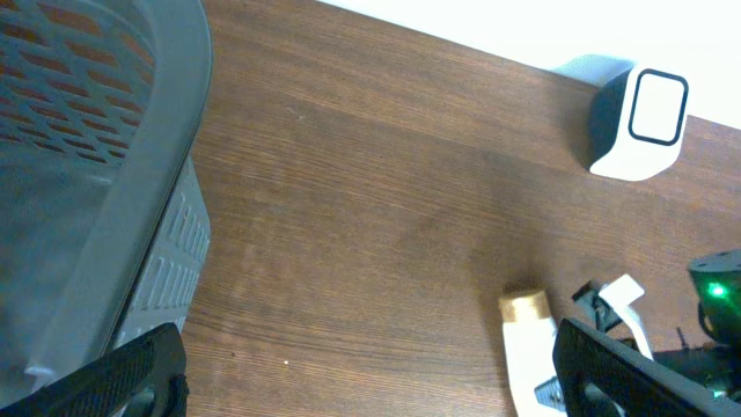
fingertip-to-grey basket at pixel 107,58 displacement: 5.7 inches left, 2.2 inches up and 5.9 inches forward
